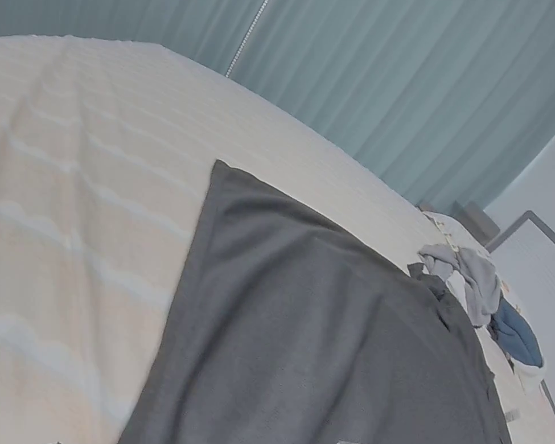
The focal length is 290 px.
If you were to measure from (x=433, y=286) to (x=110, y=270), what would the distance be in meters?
0.58

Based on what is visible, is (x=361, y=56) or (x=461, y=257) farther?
(x=361, y=56)

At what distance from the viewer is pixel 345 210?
594mm

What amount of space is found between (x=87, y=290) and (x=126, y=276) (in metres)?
0.03

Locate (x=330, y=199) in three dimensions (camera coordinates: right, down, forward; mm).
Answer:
(100, -43, 586)

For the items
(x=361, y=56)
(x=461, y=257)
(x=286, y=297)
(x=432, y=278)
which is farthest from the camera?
(x=361, y=56)

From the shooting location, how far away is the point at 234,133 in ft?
1.84

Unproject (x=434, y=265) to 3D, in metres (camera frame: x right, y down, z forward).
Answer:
(0.379, 0.086, 0.702)

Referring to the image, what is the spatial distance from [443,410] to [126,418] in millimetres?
345

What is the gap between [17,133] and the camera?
21.2 cm

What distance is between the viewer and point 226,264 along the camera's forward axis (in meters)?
0.23

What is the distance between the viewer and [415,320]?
40.2 cm

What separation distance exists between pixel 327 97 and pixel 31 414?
172.7cm

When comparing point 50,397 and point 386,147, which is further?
point 386,147

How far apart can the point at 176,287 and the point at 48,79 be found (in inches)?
15.60

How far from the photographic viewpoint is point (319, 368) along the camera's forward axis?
0.21m

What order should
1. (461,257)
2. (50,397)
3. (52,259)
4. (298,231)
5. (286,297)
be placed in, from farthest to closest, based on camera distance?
(461,257), (298,231), (286,297), (52,259), (50,397)

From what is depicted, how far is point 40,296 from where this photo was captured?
12.1 centimetres

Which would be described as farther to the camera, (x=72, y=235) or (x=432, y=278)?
(x=432, y=278)

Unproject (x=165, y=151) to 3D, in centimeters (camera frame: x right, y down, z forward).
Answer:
(-12.6, -8.8, 34.0)

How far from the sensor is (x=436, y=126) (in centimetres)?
165.2

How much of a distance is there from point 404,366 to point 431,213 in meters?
1.50

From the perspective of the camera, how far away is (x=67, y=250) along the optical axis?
155mm
